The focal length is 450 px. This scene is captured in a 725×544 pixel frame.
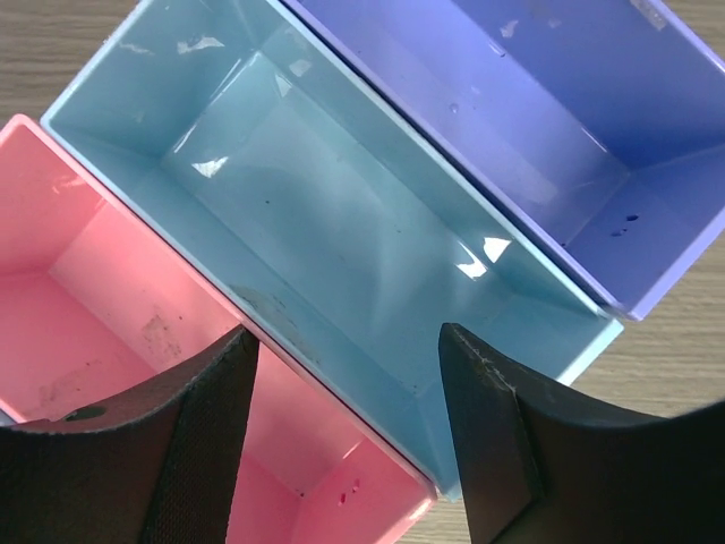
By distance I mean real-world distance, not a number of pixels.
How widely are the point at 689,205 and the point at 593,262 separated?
0.113ft

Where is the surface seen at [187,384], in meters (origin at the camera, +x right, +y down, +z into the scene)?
(-0.036, 0.022, 0.090)

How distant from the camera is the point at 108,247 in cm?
20.4

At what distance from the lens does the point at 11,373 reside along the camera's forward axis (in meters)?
0.152

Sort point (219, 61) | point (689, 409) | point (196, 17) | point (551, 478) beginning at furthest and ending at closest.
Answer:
point (689, 409) → point (219, 61) → point (196, 17) → point (551, 478)

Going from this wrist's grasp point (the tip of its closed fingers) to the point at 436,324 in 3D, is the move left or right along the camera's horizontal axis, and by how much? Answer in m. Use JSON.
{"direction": "right", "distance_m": 0.037}

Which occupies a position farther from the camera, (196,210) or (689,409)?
(689,409)

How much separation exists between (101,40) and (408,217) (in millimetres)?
159

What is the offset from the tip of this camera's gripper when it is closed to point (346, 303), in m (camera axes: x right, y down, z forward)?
(-0.005, -0.005, 0.052)

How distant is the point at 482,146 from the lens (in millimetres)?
196

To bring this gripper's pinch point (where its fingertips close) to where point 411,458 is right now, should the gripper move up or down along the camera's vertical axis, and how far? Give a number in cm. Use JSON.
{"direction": "down", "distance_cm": 3.6}

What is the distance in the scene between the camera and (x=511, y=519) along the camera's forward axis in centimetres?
8.5

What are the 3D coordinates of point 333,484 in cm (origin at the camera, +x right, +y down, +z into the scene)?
(-1.3, 9.0, 19.0)

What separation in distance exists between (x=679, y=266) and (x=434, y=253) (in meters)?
0.094

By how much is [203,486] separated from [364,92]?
0.365 ft

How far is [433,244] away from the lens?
0.199 meters

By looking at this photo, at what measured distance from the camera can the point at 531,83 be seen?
0.195m

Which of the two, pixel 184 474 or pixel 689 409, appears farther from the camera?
pixel 689 409

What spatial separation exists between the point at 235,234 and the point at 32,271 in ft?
0.308

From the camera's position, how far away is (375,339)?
202 millimetres

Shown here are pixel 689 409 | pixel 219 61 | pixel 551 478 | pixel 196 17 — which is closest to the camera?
pixel 551 478

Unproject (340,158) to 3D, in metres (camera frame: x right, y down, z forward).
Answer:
(-0.010, -0.052, 0.197)

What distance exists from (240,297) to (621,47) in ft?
0.496

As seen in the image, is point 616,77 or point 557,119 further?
point 557,119

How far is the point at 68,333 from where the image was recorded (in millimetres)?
184

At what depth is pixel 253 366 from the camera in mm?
139

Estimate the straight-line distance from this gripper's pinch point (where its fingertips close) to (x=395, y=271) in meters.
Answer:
0.059
